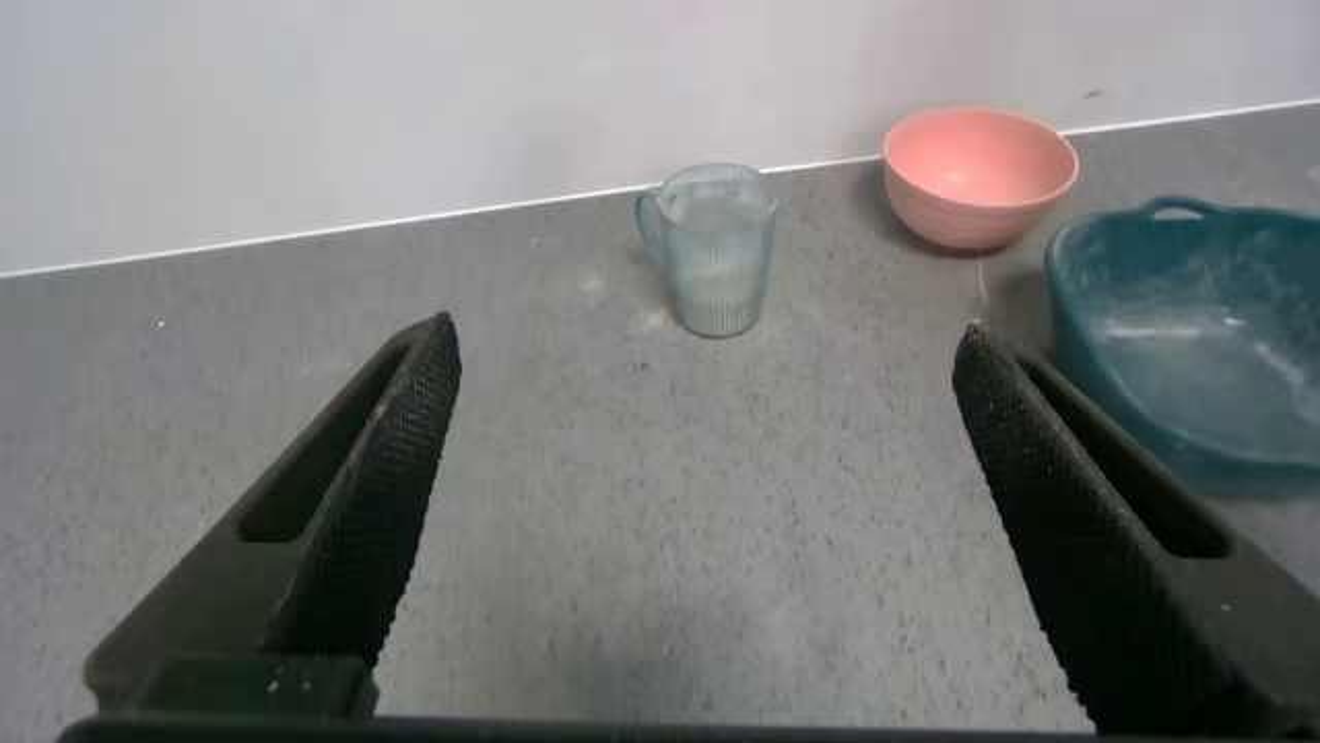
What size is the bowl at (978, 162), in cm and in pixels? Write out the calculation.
Actual size: about 14.0 cm
Edges: (885, 178), (1075, 178)
Size in pixels = 1075 - 885 = 190 px
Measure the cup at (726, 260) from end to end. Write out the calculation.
Actual size: about 12.5 cm
Edges: (687, 171), (754, 323)
Size in pixels = sqrt((754 - 687)^2 + (323 - 171)^2) = 166 px
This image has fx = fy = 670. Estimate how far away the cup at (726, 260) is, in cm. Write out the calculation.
Distance from the camera = focal length * actual size / size in pixels = 670 * 12.5 / 166 = 50.5 cm
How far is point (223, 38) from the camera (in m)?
0.538
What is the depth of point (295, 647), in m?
0.068
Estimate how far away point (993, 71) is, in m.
0.614
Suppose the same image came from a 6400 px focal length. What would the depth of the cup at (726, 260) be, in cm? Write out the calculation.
Distance from the camera = focal length * actual size / size in pixels = 6400 * 12.5 / 166 = 481.9 cm
